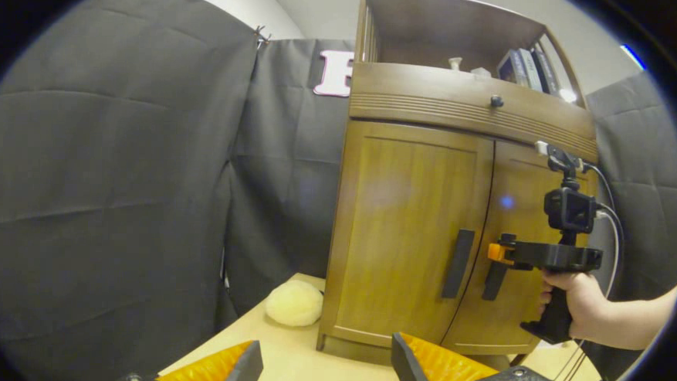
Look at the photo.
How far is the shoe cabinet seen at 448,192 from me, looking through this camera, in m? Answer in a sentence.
The camera is separated from the shoe cabinet seen at 448,192 by 0.434 m.
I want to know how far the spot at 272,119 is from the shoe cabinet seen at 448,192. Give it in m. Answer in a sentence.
The estimated distance from the shoe cabinet seen at 448,192 to the spot at 272,119 is 0.834 m.
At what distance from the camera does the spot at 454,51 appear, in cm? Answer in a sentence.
Looking through the camera, the spot at 454,51 is about 67.0 cm away.
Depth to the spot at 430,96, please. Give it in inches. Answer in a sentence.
The distance from the camera to the spot at 430,96 is 17.4 in.
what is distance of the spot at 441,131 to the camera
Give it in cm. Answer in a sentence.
From where the picture was taken, the spot at 441,131 is about 43.6 cm away.
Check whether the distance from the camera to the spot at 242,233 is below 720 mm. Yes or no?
No
